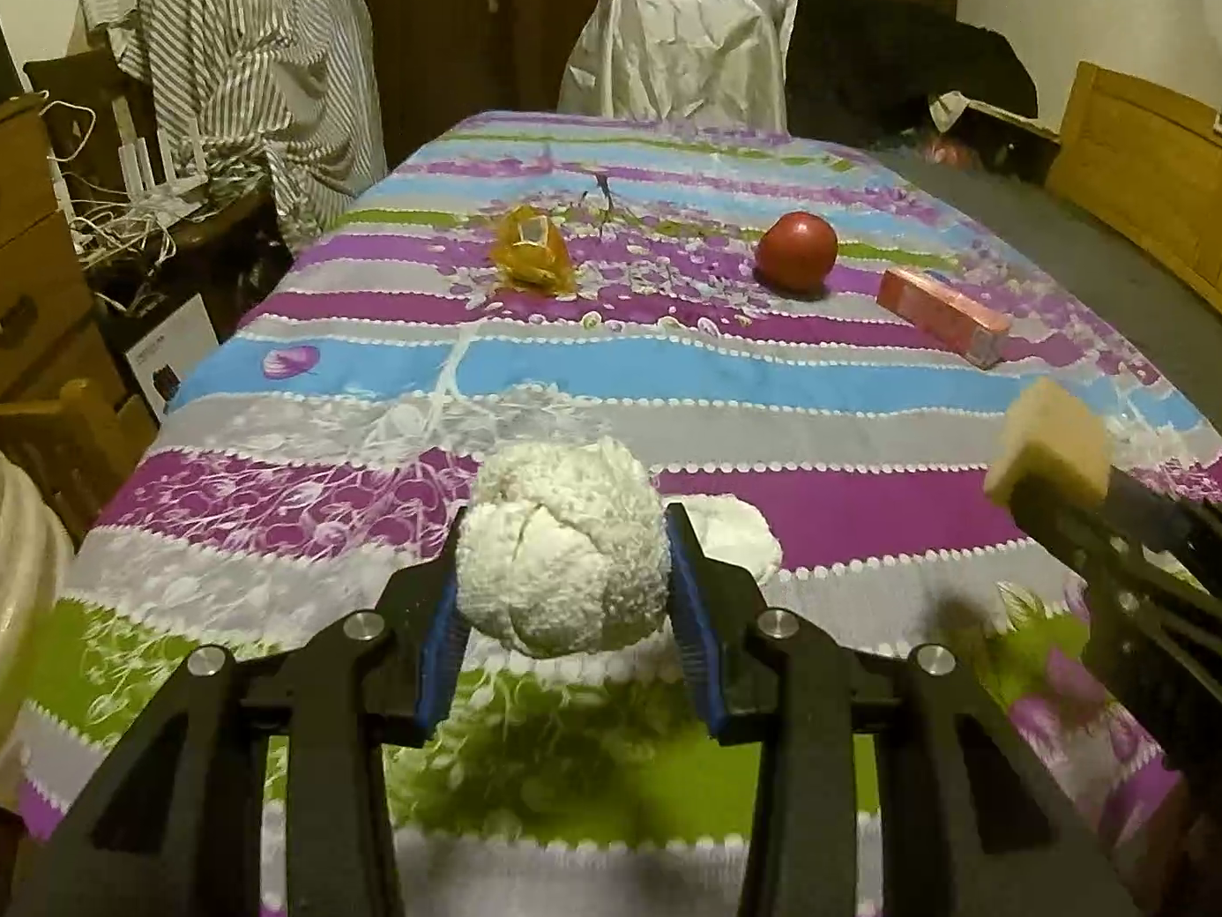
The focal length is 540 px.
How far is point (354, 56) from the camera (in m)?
1.50
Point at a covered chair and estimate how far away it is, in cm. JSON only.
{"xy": [680, 49], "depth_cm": 129.7}
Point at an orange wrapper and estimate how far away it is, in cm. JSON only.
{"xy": [532, 252], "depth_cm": 40.0}
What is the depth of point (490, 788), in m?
0.13
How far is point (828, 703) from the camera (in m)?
0.06
